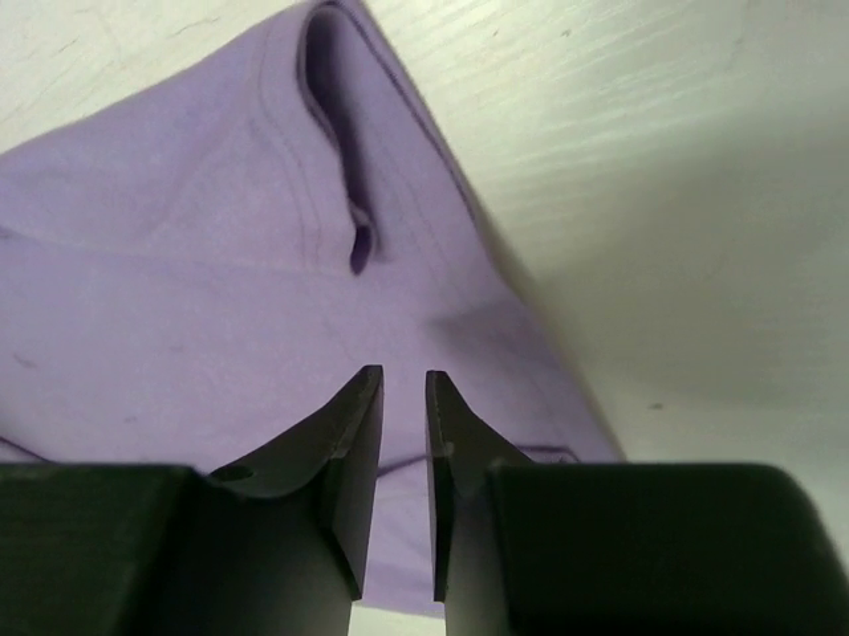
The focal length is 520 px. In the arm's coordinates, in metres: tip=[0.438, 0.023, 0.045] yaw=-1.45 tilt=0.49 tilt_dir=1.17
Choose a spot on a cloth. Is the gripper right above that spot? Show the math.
Cloth: at (252, 232)
Going straight down, the gripper lands at: (447, 323)
Offset right in the image ~ -0.071 m
Offset up in the image ~ 0.021 m
Image right, in the arm's axes = (cos(yaw), sin(yaw)) = (cos(-1.45), sin(-1.45)) = (0.121, -0.993)
Image up, in the arm's axes = (-sin(yaw), cos(yaw)) = (0.993, 0.121)
Move = offset right * image right + offset up * image up = -0.071 * (0.121, -0.993) + 0.021 * (0.993, 0.121) = (0.012, 0.073) m
Target = tip + move = (0.438, 0.023) + (0.012, 0.073) = (0.450, 0.096) m
Length of the move = sqrt(0.012**2 + 0.073**2) = 0.074 m
Lined up (within 0.02 m)? 0.074 >= 0.02, so no
